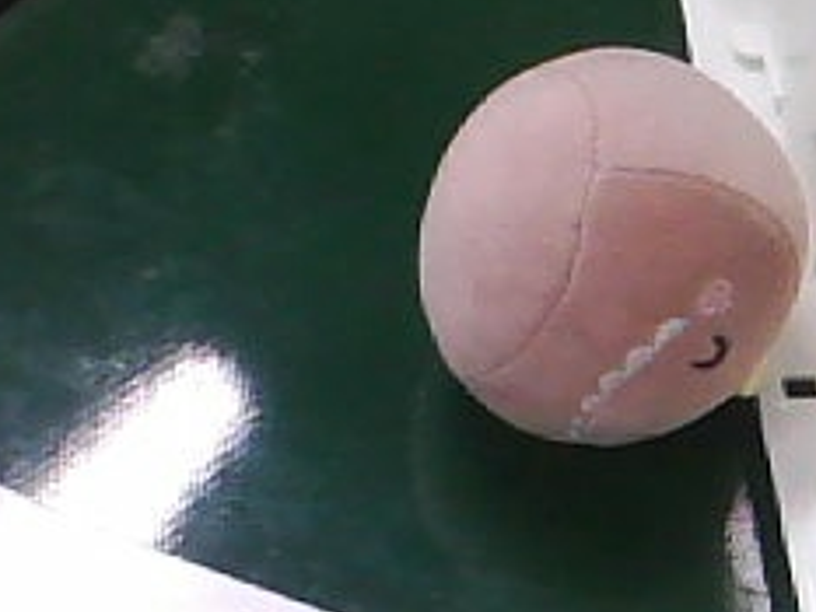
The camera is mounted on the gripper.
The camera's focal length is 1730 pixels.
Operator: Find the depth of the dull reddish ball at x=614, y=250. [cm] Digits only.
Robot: 32.8
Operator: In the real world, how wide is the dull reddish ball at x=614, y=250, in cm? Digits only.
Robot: 7.6
